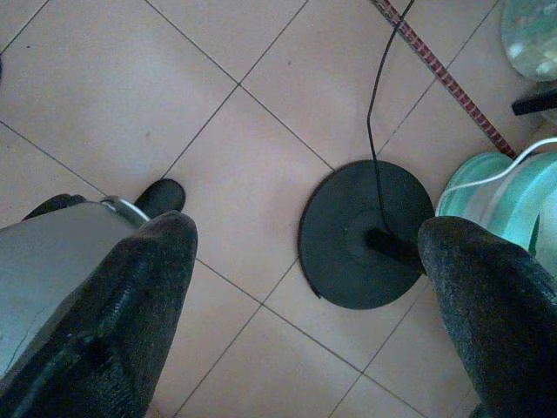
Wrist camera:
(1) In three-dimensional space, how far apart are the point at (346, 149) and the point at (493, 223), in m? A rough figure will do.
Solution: It's about 0.29 meters.
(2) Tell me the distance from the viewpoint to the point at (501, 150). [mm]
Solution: It's about 792 millimeters away.
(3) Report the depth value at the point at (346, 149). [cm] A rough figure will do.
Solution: Estimated at 70 centimeters.
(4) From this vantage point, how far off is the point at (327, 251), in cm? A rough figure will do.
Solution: Maybe 72 centimeters.
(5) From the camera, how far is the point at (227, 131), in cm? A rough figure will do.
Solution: Looks like 64 centimeters.
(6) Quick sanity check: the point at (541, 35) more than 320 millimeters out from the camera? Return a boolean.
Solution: True
